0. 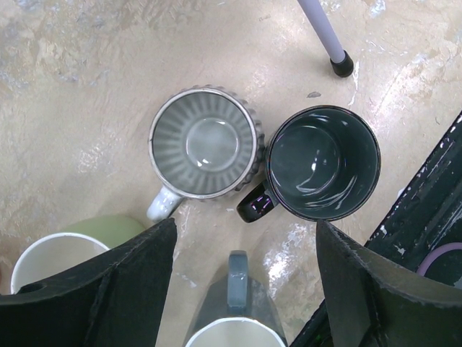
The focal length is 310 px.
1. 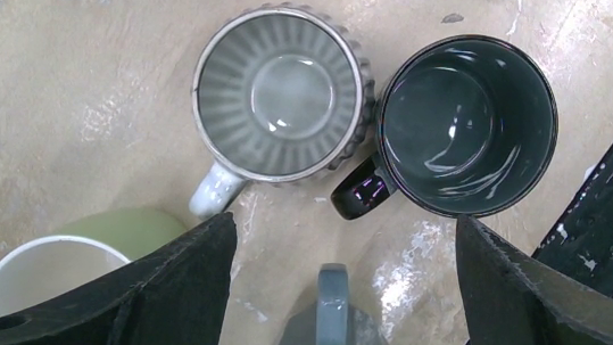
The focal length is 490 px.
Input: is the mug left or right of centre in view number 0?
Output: right
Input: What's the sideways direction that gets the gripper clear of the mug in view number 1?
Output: left
